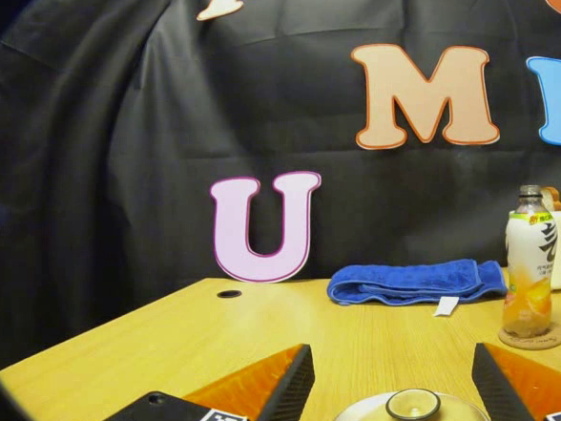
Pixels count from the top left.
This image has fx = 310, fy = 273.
Q1. Does pixel (279, 374) or pixel (403, 127) sit farther from the camera?
A1. pixel (403, 127)

Q2. What's the depth of pixel (163, 94) in this frame? Report lengths in metres. Round it. Number only.
A2. 1.04

Q3. Distance of pixel (384, 278) from the lens? Report lengths in metres. Round it. Number only.
A3. 0.59

Q4. Camera distance of pixel (394, 334)? Report lengths in metres. Round it. Number only.
A4. 0.38

Q5. What is the depth value of pixel (411, 55)? Report lengths in metres. Round it. Number only.
A5. 0.77

Q6. depth of pixel (453, 276)
Report lengths in metres. Round it. Number only.
A6. 0.53

